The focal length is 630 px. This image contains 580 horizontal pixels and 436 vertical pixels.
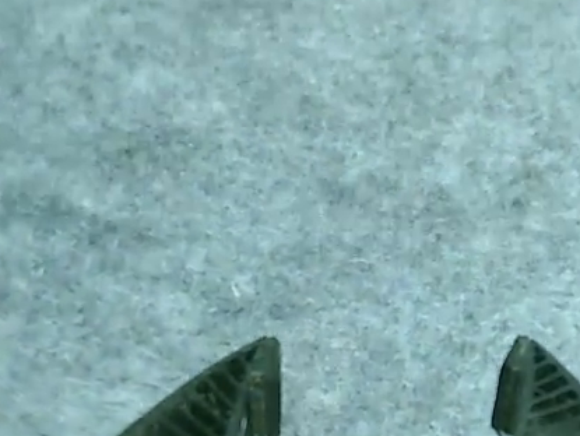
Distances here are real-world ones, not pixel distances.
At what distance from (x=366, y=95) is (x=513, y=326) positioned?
6.1cm

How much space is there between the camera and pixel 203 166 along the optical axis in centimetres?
13.1

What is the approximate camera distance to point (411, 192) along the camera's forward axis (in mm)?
136

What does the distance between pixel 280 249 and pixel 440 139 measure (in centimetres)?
4.2

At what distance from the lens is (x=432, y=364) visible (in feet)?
0.455

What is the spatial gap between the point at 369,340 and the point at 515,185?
0.154ft

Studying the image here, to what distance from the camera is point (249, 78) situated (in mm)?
131

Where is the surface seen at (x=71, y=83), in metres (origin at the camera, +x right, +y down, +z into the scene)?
(-0.043, -0.027, 0.129)

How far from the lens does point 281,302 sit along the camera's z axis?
13.4 centimetres

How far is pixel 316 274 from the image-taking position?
13.5 centimetres

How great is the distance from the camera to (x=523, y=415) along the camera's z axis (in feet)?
0.318

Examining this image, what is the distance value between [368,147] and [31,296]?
0.248ft

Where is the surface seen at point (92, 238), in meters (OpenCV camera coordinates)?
(-0.040, 0.004, 0.131)

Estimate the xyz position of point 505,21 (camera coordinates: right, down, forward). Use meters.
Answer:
(0.046, -0.042, 0.135)

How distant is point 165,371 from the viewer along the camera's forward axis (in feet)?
0.437

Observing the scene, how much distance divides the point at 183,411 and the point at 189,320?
0.034 m

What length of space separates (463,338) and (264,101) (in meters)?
0.068

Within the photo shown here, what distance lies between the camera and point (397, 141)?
0.442 ft
